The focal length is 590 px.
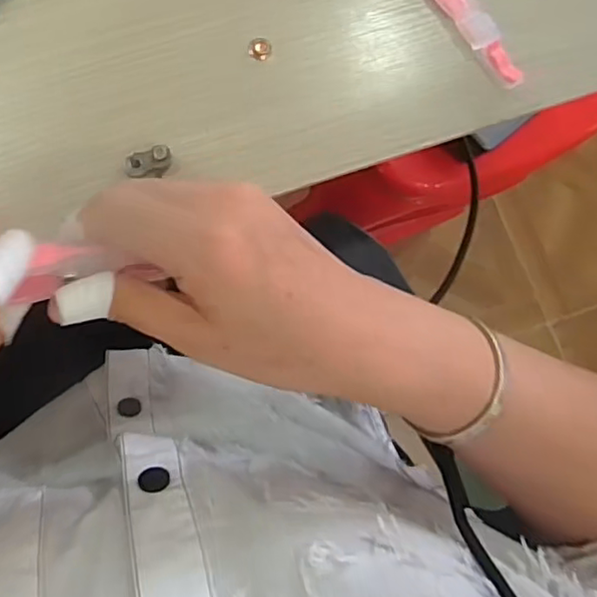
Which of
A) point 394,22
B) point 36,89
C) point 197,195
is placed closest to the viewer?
point 197,195

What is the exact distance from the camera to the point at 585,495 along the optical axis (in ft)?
1.03

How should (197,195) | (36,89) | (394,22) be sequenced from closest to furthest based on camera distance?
(197,195), (36,89), (394,22)

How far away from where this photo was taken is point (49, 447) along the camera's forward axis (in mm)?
356

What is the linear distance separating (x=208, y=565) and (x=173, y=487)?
39 millimetres

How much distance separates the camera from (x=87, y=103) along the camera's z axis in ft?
0.88

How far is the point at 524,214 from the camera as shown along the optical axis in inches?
44.23

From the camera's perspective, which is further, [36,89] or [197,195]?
[36,89]

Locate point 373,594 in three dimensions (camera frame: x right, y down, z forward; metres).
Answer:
(0.020, 0.096, 0.242)

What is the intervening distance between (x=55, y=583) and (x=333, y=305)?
0.15m

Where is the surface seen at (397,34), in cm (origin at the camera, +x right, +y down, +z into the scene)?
(5.2, -14.2, 31.2)

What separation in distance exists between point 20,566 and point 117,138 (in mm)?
186

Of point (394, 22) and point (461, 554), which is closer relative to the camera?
point (461, 554)

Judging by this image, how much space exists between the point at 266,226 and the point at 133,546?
139 millimetres

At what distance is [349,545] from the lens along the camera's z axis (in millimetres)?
254

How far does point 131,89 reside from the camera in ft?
0.90

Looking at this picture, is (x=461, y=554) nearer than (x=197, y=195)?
No

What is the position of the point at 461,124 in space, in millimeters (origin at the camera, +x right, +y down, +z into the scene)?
(79, -92, 315)

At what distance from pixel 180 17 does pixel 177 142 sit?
69mm

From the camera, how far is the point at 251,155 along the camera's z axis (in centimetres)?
29.1

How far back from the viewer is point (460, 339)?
0.893ft

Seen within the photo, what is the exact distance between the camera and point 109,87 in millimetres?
273

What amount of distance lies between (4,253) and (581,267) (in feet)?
3.71
